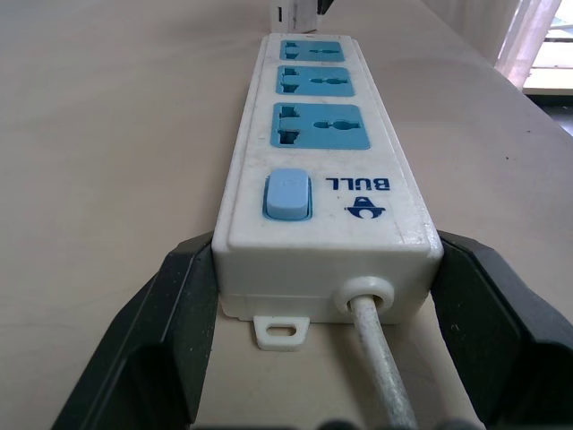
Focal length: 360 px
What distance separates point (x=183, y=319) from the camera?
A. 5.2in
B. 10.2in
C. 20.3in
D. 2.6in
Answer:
D. 2.6in
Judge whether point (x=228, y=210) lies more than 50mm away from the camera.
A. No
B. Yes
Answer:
B. Yes
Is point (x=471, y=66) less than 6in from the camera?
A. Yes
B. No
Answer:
B. No
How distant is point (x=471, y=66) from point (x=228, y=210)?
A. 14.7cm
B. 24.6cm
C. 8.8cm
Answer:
B. 24.6cm
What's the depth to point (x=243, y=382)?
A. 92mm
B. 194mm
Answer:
A. 92mm
